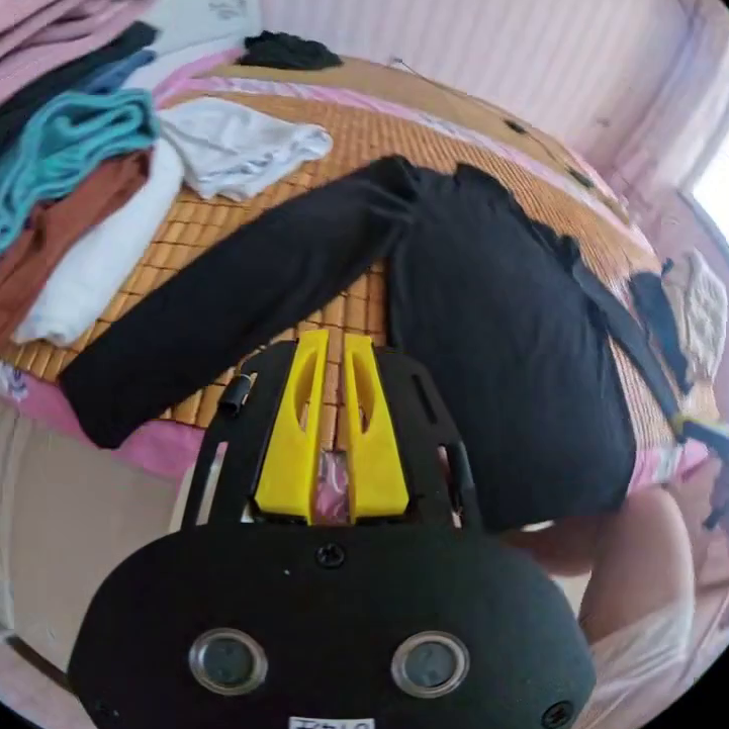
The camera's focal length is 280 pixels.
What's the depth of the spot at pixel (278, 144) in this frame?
Somewhere near 14.4 inches.
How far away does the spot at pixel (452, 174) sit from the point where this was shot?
Its depth is about 20.9 inches.
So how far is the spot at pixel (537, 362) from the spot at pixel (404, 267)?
9.2 inches or so.
